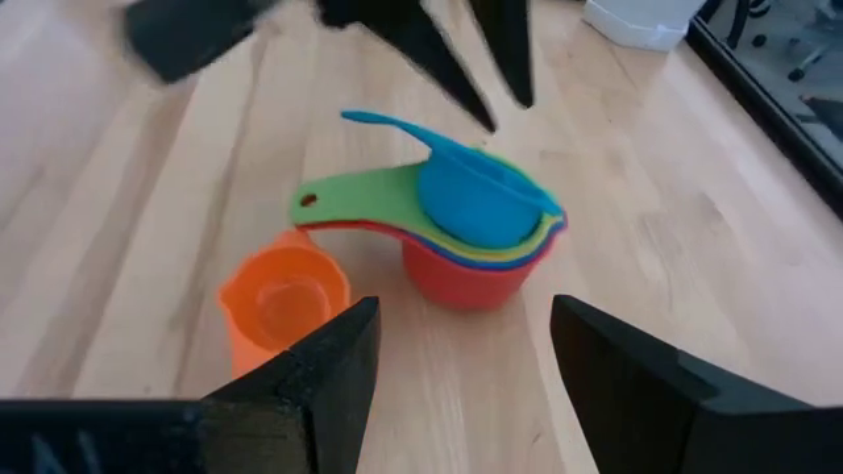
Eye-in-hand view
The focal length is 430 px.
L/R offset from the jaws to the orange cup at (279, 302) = Left: 3 inches
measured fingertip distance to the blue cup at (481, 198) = 4 inches
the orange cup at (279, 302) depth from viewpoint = 9 inches
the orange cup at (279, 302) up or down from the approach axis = Down
